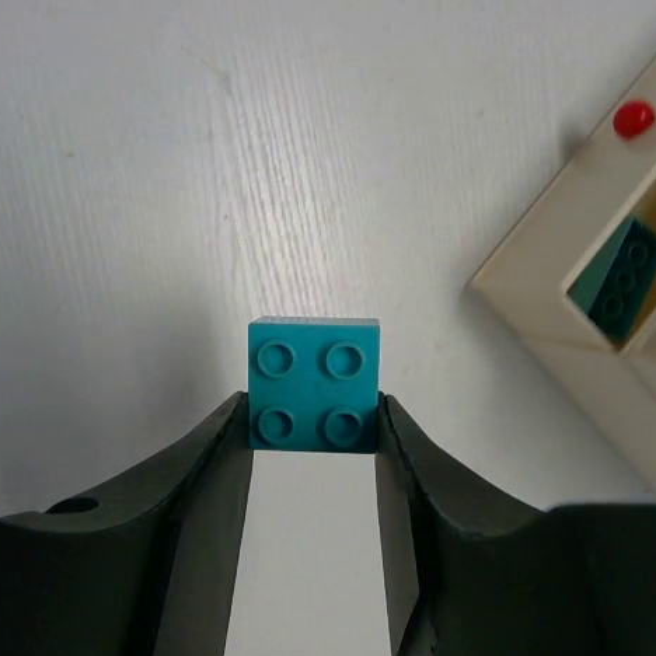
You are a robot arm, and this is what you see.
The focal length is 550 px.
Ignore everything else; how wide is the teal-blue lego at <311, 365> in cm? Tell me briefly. Probably around 3.1 centimetres.
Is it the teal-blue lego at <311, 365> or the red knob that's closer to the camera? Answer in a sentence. The nearer one is the teal-blue lego.
